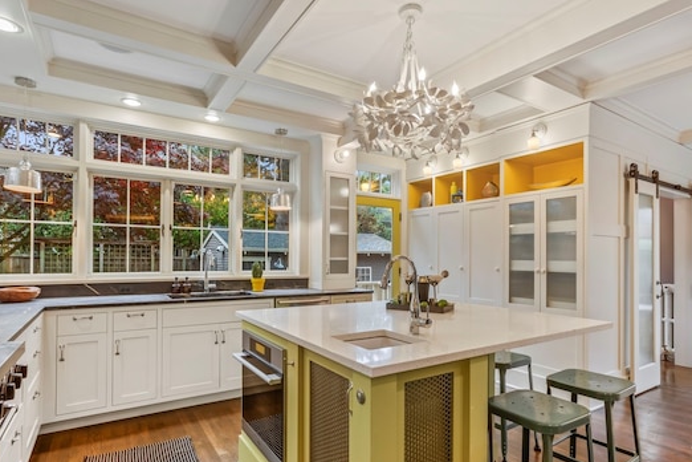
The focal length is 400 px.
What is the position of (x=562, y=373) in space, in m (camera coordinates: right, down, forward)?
(1.28, 0.85, 2.32)

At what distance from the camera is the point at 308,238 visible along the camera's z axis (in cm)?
477

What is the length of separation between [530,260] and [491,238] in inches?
19.4

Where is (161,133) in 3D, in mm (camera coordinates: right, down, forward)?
(-1820, -952, 4052)

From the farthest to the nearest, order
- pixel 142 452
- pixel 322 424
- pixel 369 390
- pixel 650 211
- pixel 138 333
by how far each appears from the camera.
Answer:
1. pixel 650 211
2. pixel 138 333
3. pixel 142 452
4. pixel 322 424
5. pixel 369 390

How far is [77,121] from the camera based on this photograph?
145 inches

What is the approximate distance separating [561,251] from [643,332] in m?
1.32

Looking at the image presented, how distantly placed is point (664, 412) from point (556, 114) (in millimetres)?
2775

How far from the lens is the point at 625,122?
3849 millimetres

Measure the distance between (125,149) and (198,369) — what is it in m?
2.19

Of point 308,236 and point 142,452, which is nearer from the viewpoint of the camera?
point 142,452

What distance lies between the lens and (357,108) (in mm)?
2499

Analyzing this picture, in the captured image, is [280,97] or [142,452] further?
[280,97]

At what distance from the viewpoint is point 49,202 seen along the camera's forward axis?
3.61 m

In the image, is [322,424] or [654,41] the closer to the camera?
[322,424]

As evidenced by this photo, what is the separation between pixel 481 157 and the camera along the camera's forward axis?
4.48 meters

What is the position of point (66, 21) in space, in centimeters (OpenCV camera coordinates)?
(-158, -118, 237)

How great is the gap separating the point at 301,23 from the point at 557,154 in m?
2.77

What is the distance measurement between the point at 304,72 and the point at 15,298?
2827mm

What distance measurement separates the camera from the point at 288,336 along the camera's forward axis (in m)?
1.86

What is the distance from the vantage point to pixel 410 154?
2817 millimetres

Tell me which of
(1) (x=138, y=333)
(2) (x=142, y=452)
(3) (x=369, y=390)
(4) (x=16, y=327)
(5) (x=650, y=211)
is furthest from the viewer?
(5) (x=650, y=211)

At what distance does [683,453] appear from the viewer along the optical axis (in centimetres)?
262
